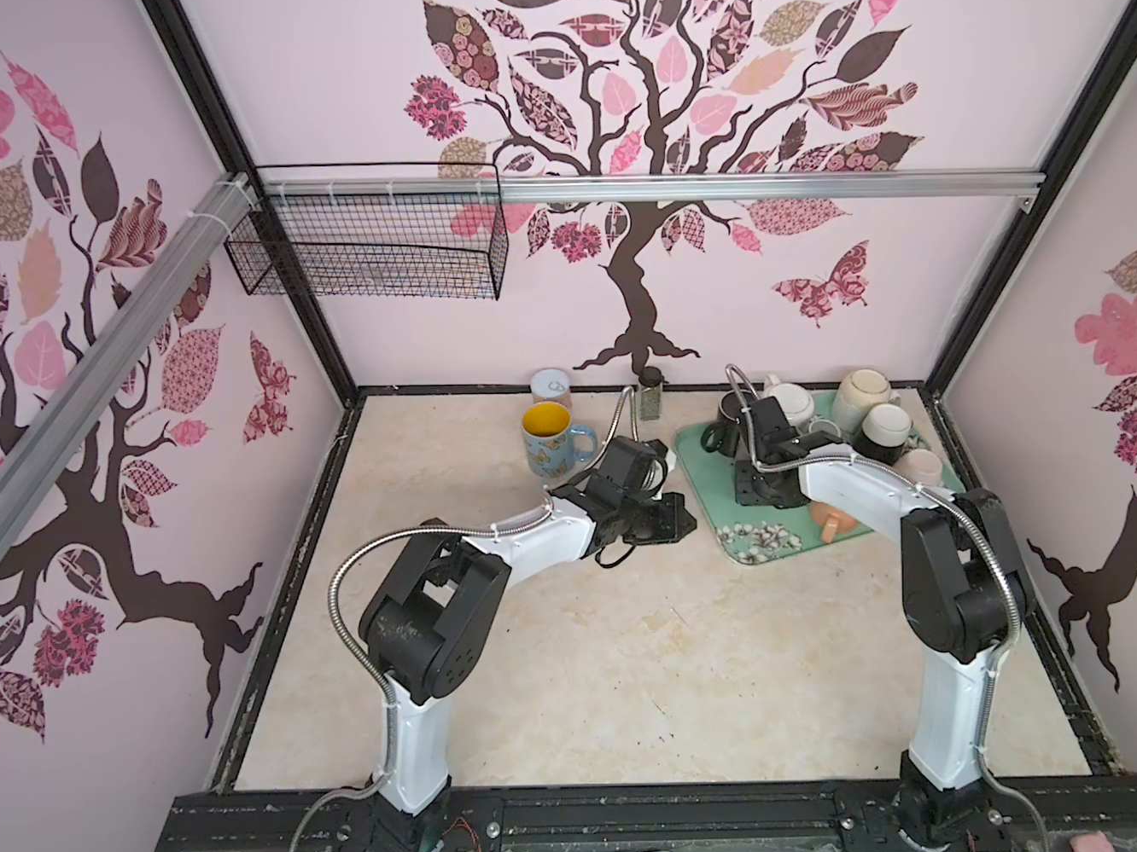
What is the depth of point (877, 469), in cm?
64.8
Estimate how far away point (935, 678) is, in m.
0.60
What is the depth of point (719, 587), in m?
0.97
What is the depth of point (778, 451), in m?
0.76
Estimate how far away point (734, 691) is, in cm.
86.4
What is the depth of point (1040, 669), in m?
0.89
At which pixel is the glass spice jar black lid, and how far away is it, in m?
(650, 379), 1.129 m
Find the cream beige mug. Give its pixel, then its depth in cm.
(860, 389), 110.6 cm
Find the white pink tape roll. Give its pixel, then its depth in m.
(549, 385), 1.159 m
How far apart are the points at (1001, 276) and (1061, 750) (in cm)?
73.4
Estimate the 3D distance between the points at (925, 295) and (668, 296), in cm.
47.7
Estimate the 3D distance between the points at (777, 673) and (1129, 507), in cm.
52.0
